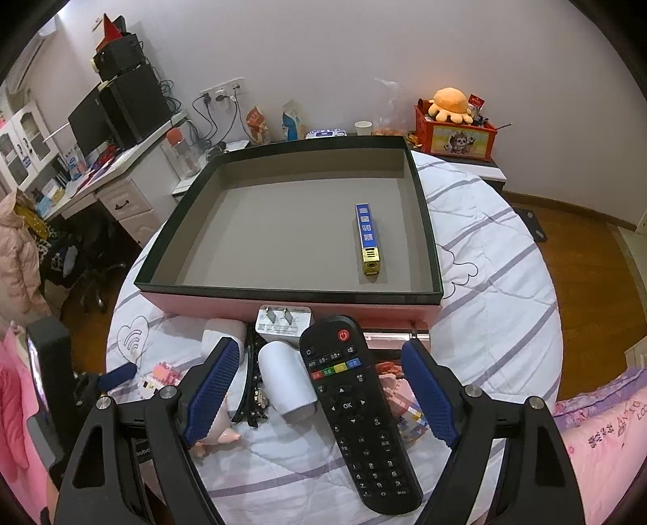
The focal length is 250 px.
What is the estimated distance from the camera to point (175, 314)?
0.24m

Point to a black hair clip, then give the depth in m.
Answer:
(253,388), 0.185 m

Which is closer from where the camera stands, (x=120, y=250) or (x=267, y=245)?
(x=267, y=245)

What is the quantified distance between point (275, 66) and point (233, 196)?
92.2 centimetres

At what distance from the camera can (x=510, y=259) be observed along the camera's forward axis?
209mm

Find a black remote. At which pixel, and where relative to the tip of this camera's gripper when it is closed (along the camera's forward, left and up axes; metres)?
(358, 408), offset (0.000, -0.022, -0.040)

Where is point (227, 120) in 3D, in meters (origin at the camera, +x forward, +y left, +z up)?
(1.026, 0.466, 0.799)

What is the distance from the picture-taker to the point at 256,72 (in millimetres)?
814

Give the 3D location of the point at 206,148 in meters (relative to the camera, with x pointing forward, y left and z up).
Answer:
(1.141, 0.619, 0.705)

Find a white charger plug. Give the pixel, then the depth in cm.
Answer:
[283,321], 17.2 cm

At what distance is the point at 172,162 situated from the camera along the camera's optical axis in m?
0.95

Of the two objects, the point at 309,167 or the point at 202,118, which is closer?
the point at 309,167

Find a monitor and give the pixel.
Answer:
(89,122)

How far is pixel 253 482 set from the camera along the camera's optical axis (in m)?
0.14

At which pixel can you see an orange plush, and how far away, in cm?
(449, 103), 68.9 cm

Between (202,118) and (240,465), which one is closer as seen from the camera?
(240,465)

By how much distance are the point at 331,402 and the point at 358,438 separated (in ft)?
0.10

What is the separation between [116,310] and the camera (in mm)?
265

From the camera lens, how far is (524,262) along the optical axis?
0.664ft

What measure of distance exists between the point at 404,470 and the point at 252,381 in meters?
0.14

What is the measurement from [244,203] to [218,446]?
11.66 inches

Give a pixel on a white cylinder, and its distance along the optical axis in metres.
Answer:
(287, 380), 0.148 metres

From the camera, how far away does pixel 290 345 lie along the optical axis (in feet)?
0.56
